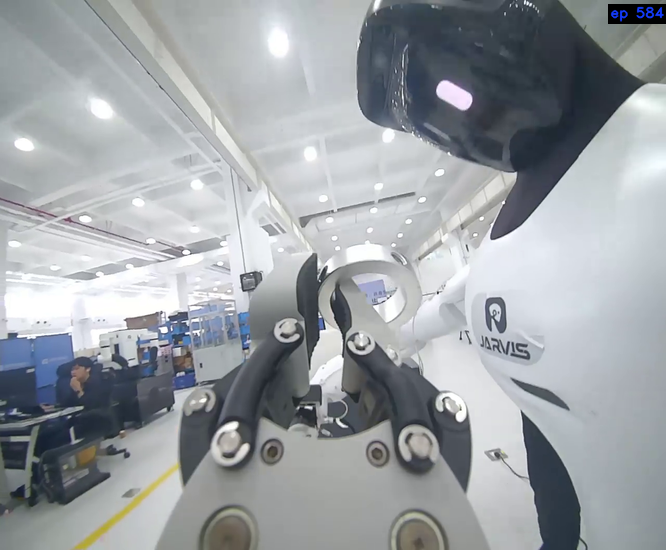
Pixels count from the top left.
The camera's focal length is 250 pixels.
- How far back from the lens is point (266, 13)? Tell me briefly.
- 3.08 m from the camera.
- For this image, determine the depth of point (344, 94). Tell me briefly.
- I'd estimate 4.33 m.
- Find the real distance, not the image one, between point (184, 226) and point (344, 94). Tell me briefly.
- 5.28 m or so.
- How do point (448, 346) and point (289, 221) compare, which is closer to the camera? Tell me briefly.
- I'd say point (448, 346).
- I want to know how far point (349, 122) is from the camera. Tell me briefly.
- Roughly 4.91 m.
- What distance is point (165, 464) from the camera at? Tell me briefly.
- The camera is 2.47 m from point (165, 464).
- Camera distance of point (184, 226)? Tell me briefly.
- I'd say 6.87 m.
